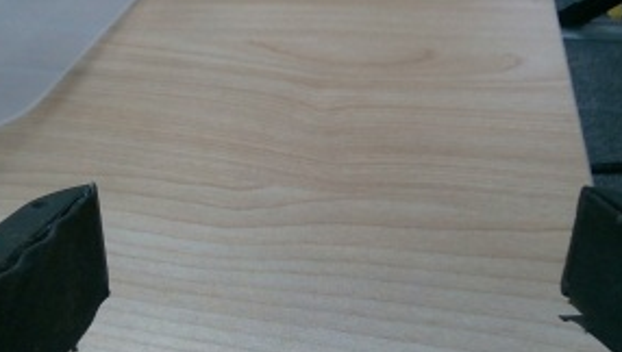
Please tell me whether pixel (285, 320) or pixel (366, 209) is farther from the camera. pixel (366, 209)
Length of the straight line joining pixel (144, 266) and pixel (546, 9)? roughly 0.250 m
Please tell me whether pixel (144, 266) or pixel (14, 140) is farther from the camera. pixel (14, 140)
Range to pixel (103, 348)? roughly 0.164 m
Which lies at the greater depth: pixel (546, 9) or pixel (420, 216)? pixel (546, 9)
